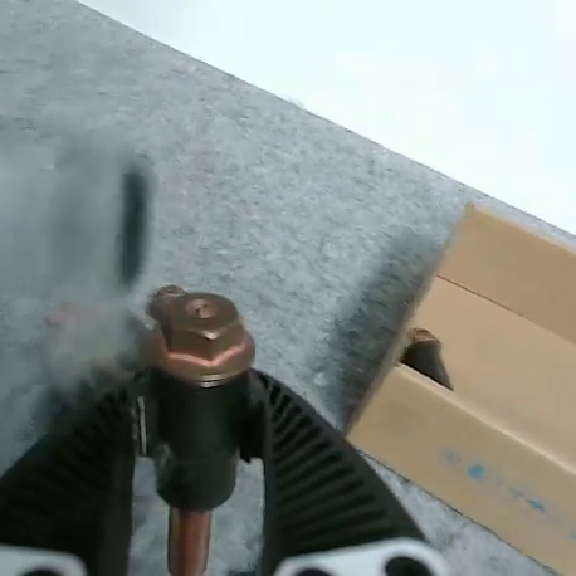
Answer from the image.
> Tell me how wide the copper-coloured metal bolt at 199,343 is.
1.9cm
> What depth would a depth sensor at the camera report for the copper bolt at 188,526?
12.3cm
